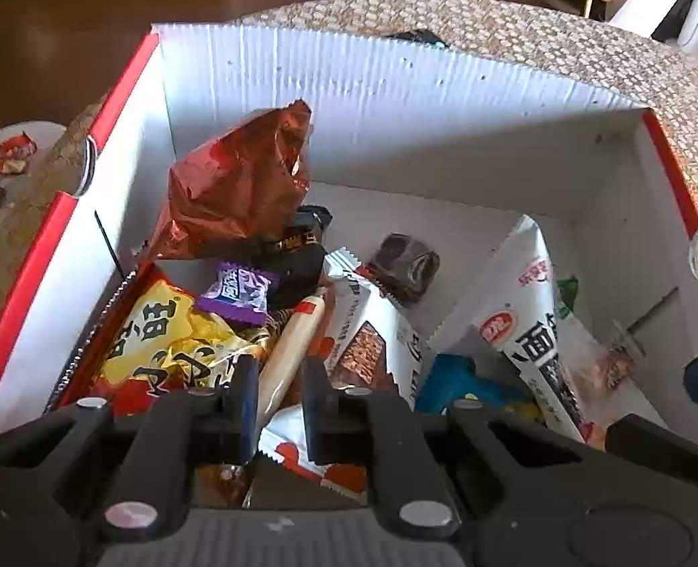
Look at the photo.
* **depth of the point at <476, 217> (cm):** 31.5
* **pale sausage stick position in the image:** <295, 337>
